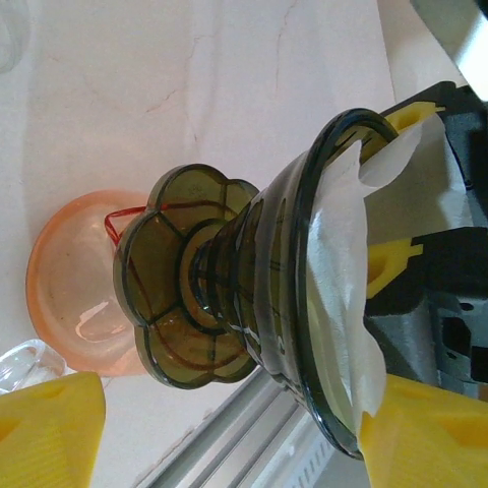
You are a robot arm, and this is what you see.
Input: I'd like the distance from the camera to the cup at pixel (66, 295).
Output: Roughly 216 mm.
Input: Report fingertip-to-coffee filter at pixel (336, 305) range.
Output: Roughly 32 mm.
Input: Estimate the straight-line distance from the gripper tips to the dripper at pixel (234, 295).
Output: Roughly 40 mm.
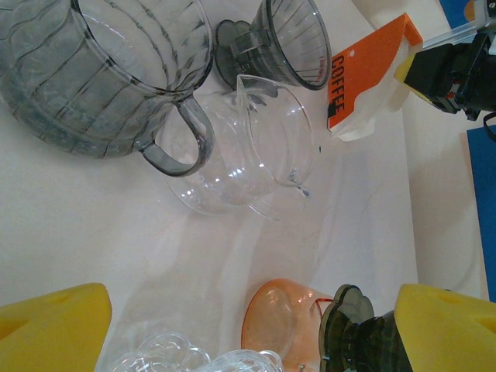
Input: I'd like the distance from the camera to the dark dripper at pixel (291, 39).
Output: Roughly 322 mm.
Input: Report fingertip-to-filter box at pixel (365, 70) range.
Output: Roughly 426 mm.
